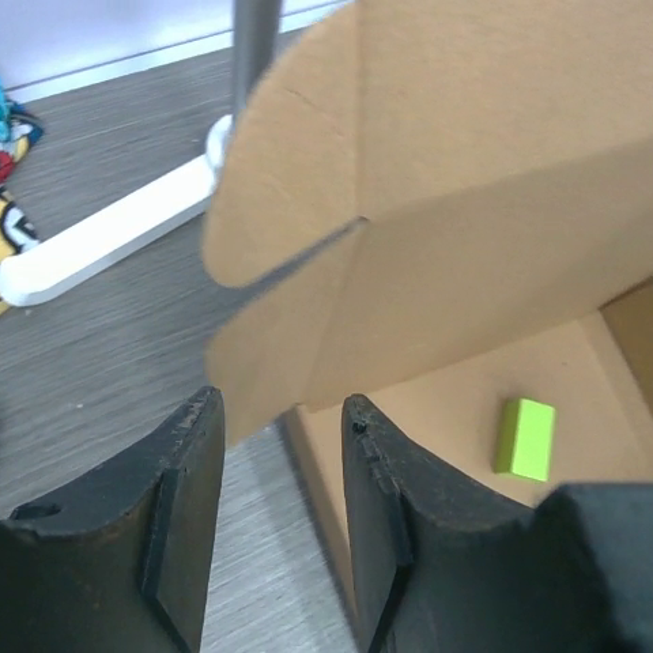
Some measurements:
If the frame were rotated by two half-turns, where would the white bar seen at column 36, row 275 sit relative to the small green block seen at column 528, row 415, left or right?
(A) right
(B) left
(B) left
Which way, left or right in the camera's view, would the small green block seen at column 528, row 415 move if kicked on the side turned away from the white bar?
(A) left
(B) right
(A) left
